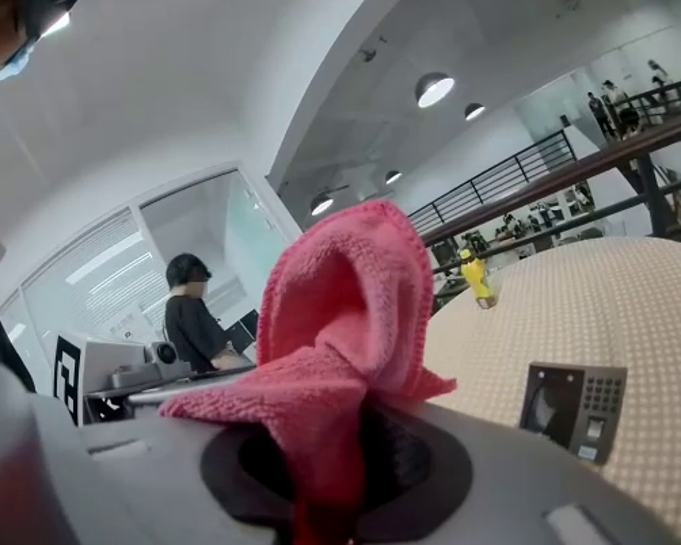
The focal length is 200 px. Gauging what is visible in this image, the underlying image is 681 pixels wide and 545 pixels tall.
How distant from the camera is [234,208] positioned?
6.047ft

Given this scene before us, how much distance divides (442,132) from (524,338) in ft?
22.138

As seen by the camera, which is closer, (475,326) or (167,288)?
(475,326)

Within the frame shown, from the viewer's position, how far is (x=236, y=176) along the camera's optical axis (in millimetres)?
1880

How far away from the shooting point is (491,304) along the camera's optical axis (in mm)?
665

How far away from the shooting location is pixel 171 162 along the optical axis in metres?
1.528

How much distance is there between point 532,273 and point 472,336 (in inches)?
14.46

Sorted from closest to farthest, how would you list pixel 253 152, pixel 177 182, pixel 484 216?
pixel 484 216 < pixel 177 182 < pixel 253 152

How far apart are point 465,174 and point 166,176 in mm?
7318

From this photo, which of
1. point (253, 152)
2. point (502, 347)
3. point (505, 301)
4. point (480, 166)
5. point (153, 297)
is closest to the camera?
point (502, 347)

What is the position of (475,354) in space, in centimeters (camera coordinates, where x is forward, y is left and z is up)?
(54.2, -42.4, -25.2)

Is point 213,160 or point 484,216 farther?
point 213,160

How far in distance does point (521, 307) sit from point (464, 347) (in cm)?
24.2

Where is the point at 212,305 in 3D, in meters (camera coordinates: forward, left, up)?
(1.541, 1.075, -0.267)

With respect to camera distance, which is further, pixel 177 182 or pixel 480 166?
pixel 480 166

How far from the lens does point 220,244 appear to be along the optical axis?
67.70 inches

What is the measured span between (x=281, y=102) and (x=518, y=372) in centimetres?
218.4

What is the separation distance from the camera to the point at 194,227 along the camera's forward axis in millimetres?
1607

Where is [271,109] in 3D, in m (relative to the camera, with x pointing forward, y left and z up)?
(1.534, 0.609, 1.472)

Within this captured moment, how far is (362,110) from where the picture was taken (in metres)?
4.012

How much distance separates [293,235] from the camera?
1.959 m

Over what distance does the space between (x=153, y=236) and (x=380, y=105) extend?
16.818 ft

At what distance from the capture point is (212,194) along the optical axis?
5.694 ft
